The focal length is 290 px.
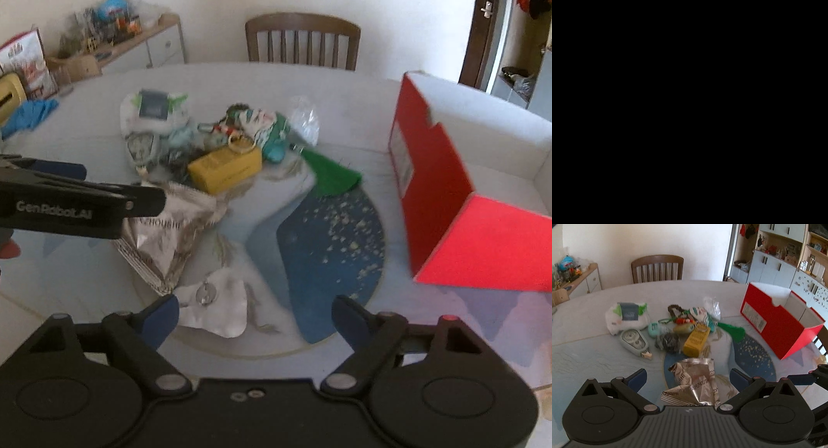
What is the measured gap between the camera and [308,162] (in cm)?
33.9

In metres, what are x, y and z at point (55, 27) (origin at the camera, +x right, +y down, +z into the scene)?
(-0.774, -0.725, 0.619)

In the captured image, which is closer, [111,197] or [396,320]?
[396,320]

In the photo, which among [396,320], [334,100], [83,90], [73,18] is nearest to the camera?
[396,320]

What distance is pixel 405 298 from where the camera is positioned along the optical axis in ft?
0.74

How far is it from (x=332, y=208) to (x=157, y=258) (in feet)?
0.58

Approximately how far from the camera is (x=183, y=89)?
0.49 metres

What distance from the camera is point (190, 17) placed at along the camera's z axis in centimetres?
101.6

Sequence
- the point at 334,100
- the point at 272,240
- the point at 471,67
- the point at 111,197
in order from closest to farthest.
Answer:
the point at 111,197 < the point at 272,240 < the point at 334,100 < the point at 471,67

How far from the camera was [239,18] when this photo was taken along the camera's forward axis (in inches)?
39.95

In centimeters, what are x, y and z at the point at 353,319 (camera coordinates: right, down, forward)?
(3.1, 3.8, 10.8)

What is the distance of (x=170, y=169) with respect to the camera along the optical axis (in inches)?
12.29

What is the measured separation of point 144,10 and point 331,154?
118.3 cm

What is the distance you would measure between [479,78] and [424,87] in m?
3.11

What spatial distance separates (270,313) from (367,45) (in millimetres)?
1253

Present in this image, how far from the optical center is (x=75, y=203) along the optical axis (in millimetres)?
115

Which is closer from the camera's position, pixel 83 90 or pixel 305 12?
pixel 83 90

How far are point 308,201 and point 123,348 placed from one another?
25.3 centimetres

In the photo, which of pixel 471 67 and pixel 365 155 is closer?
pixel 365 155

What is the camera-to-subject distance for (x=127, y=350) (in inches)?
2.48

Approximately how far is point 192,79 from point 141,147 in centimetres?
26.8

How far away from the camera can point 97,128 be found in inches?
16.68

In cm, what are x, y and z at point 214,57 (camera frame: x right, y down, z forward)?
(-28.0, -79.2, 117.4)
